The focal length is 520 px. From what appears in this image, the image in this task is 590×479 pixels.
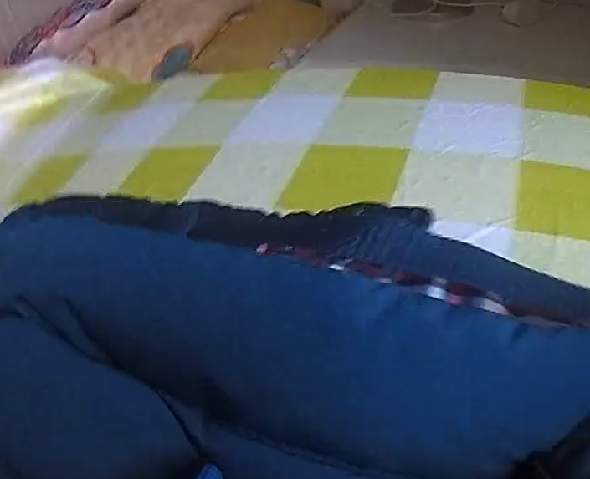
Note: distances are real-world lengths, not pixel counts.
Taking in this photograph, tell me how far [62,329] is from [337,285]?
0.079 meters

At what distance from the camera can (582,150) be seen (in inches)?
10.03

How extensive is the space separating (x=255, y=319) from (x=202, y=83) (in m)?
0.346

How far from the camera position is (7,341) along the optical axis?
133mm

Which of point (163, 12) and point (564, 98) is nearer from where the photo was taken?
point (564, 98)

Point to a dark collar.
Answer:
(311, 231)

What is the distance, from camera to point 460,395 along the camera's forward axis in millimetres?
111

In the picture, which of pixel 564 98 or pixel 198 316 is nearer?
pixel 198 316

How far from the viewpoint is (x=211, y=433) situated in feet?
0.401

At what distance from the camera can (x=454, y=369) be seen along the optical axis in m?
0.113

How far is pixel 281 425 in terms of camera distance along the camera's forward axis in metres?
0.117

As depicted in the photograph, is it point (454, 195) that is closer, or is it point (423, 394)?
point (423, 394)

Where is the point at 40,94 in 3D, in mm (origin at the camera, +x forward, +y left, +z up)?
(509, 278, 167)

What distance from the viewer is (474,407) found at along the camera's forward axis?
110mm

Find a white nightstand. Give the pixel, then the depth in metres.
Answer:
(487, 39), 0.709 metres

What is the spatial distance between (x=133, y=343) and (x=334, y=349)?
0.174 feet

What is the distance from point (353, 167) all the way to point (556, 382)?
196 millimetres

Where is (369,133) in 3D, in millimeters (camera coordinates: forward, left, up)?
(311, -43, 65)

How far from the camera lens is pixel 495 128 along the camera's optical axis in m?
0.286
